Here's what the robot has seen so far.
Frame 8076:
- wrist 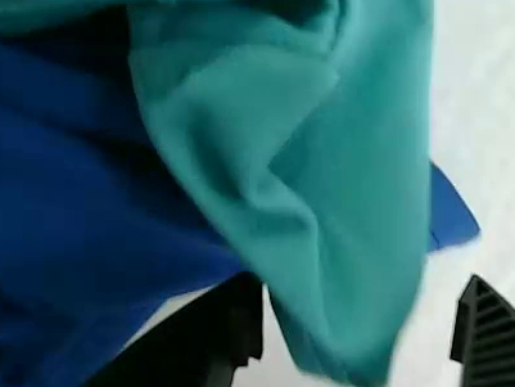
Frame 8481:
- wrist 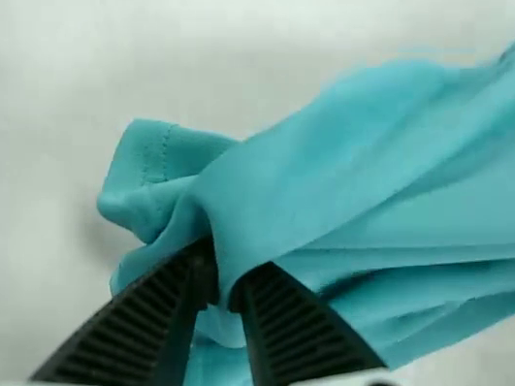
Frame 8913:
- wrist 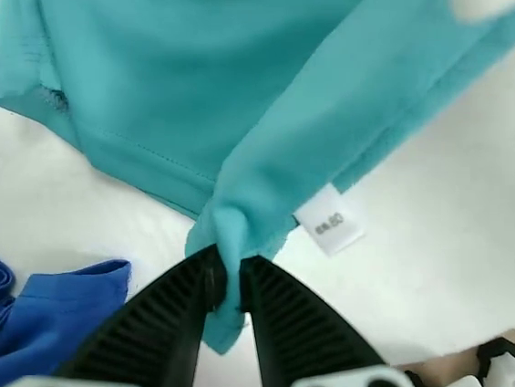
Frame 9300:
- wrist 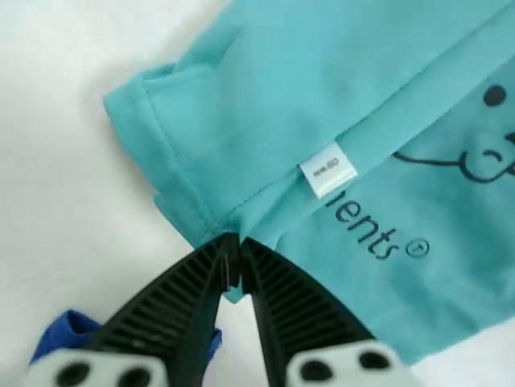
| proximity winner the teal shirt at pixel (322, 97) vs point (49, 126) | the teal shirt at pixel (322, 97) |
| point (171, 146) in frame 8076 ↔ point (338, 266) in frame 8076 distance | 3.5 cm |
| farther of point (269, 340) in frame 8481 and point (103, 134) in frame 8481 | point (103, 134) in frame 8481 |
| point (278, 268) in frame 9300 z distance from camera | 10.9 cm |
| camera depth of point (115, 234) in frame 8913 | 21.5 cm |
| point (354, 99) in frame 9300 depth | 14.8 cm |
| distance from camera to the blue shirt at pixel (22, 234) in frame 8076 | 12.8 cm |
